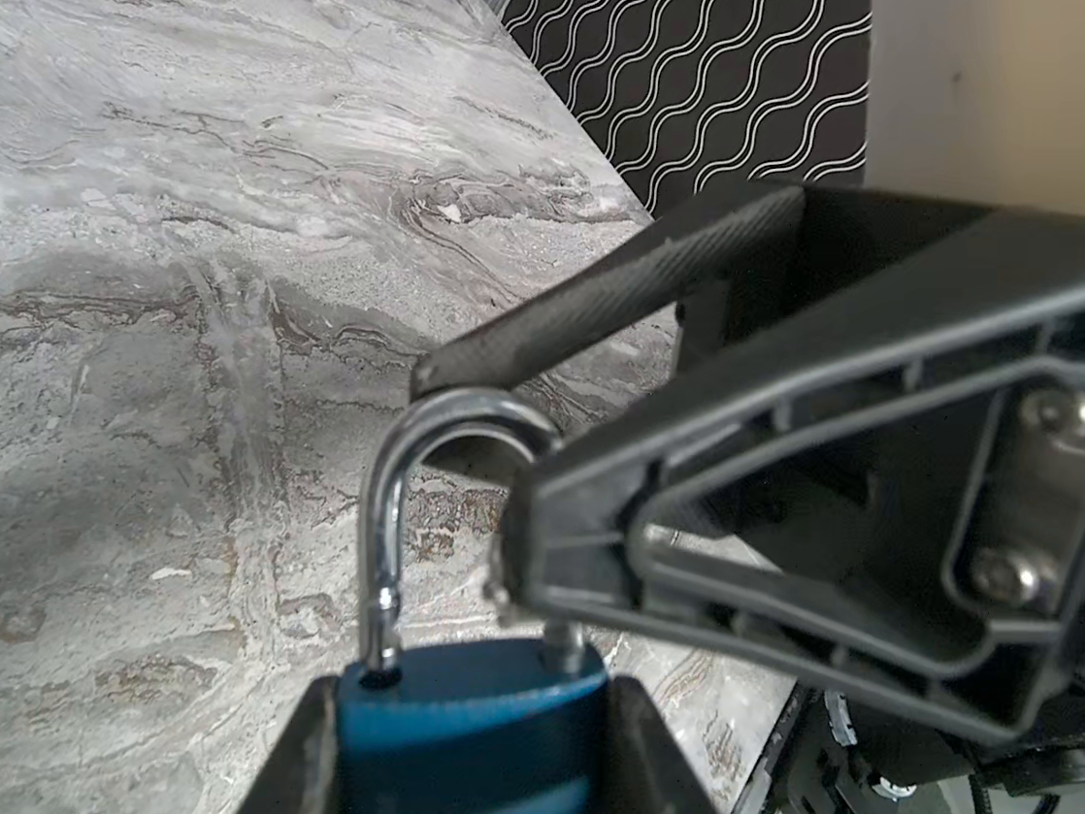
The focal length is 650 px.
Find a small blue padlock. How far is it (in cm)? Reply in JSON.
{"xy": [471, 727], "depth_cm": 7.8}
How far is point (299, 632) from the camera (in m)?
0.28
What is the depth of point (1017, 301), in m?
0.07
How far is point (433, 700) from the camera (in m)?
0.08
